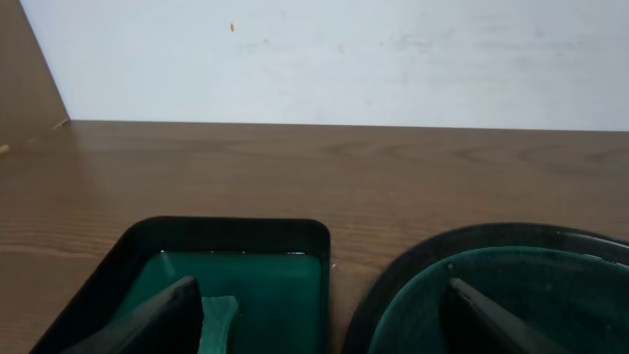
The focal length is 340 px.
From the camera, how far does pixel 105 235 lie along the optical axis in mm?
372

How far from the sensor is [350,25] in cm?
53.4

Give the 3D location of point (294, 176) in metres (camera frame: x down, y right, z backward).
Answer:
(-0.001, -0.027, -0.469)

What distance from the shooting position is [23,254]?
35.0 centimetres

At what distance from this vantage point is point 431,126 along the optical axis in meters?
0.607

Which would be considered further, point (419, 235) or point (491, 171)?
point (491, 171)

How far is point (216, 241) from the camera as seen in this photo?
33.6 cm

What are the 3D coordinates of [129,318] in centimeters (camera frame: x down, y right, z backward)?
(2.9, -3.8, -6.9)

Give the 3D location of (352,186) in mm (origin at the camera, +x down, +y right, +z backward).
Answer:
(13, 51, -442)

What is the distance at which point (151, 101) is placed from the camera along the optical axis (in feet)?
2.070

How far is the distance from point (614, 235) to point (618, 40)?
36.2 centimetres

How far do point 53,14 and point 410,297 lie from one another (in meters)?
0.687

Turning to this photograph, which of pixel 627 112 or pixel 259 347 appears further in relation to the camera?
pixel 627 112

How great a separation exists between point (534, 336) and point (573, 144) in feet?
1.998

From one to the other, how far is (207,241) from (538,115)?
0.594 m

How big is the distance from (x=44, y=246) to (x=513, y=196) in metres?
0.540

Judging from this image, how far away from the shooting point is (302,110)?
0.619 metres

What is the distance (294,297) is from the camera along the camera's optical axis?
0.957 ft

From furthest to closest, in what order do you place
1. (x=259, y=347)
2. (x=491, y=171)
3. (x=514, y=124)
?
(x=514, y=124) > (x=491, y=171) > (x=259, y=347)

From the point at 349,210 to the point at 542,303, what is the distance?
0.669ft

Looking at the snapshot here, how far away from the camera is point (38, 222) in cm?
39.5

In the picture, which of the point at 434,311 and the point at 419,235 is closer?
the point at 434,311

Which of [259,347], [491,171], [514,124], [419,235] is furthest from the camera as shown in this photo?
[514,124]
